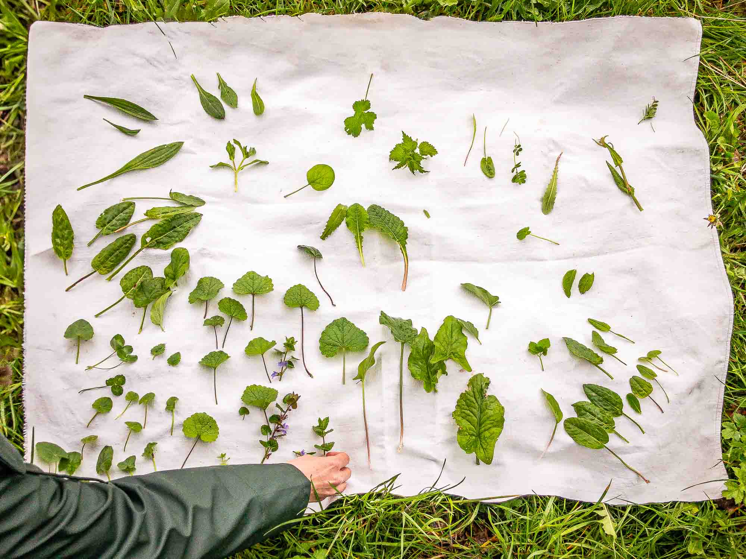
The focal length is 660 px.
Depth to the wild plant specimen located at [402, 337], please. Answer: Roughly 95 cm.
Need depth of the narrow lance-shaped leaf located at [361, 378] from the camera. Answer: It's roughly 97 cm from the lens.
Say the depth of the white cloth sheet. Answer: The white cloth sheet sits about 99 cm away.
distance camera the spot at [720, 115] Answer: Somewhere near 104 cm.
